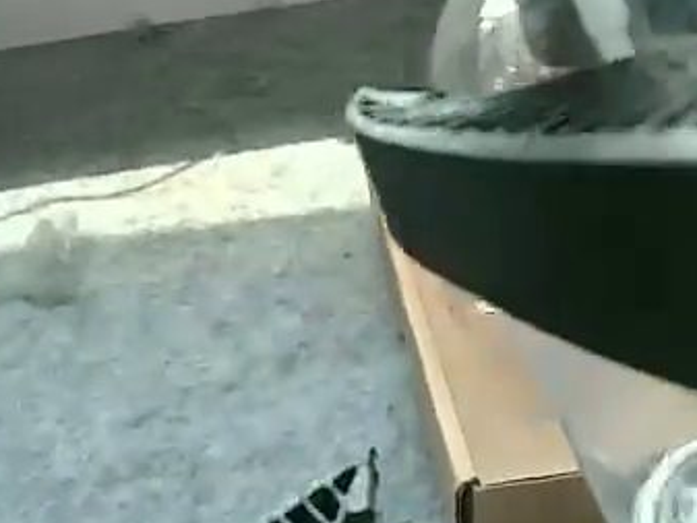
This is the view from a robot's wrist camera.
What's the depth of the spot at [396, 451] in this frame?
Its depth is about 27.7cm.
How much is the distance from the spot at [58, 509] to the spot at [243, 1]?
Just about 27.8cm.
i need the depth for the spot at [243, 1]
Maybe 46.7cm.
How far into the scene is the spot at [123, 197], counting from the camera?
The depth is 37.7cm.
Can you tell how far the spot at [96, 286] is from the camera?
About 34.2cm.
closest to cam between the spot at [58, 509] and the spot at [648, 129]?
The spot at [648, 129], by the look of it.
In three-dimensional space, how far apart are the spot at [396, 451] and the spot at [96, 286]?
Around 13.2cm, point to point.
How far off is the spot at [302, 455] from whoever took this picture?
It's 28.0cm away.
